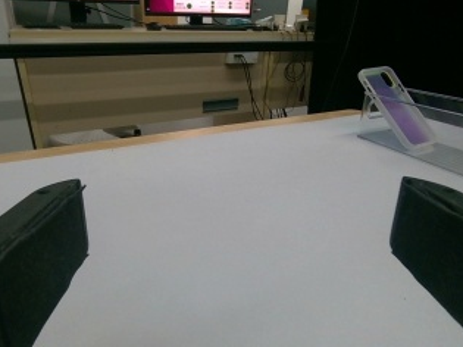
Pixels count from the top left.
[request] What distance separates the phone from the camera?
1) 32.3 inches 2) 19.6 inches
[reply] 2) 19.6 inches
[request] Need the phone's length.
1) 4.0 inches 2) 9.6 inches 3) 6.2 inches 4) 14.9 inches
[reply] 3) 6.2 inches
